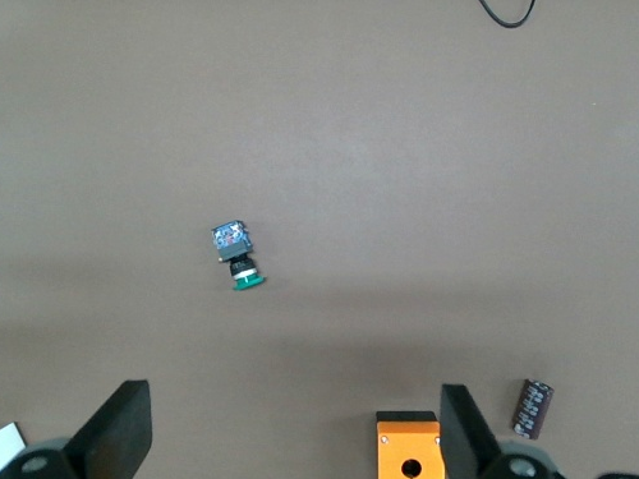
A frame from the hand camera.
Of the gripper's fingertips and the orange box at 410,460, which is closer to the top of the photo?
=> the gripper's fingertips
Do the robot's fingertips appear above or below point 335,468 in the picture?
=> above
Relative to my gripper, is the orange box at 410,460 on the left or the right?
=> right
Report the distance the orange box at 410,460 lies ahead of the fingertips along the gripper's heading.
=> roughly 35.3 centimetres
